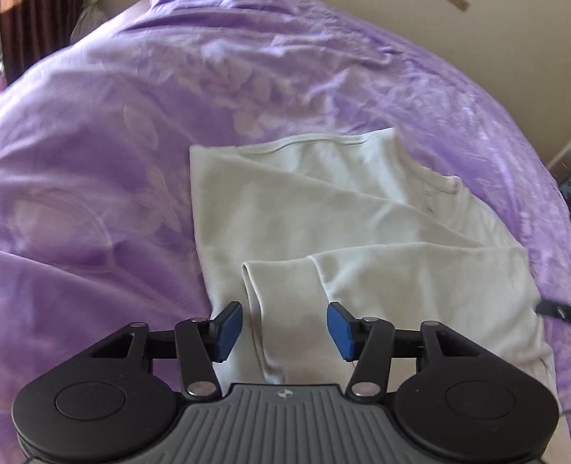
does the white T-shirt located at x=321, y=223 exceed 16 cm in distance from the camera Yes
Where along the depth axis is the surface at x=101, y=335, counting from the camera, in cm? 11.3
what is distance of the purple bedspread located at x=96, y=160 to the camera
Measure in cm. 15.5
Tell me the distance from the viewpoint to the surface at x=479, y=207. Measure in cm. 36.2
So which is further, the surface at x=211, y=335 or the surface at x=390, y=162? surface at x=390, y=162
